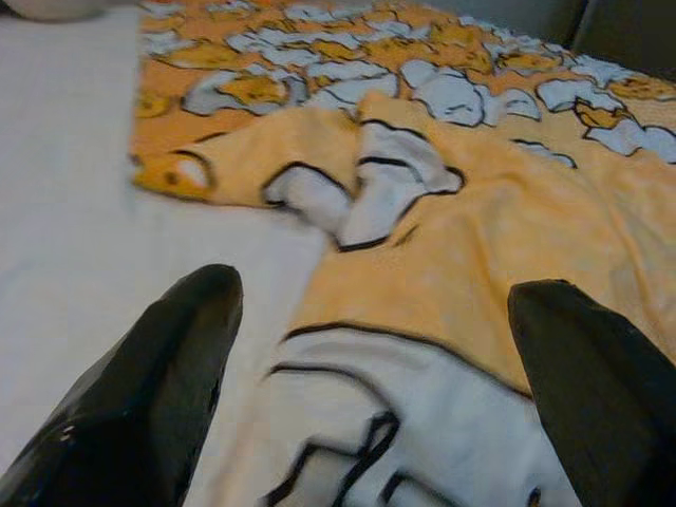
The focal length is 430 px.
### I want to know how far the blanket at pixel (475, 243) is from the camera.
29.1 centimetres

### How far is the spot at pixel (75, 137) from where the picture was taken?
49.0 centimetres

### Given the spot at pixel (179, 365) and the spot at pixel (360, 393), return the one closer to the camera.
the spot at pixel (179, 365)

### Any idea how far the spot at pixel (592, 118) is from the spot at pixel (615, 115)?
4.1 centimetres

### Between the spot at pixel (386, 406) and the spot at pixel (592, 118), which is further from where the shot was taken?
the spot at pixel (592, 118)

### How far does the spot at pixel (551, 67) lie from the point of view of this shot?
74.2 centimetres

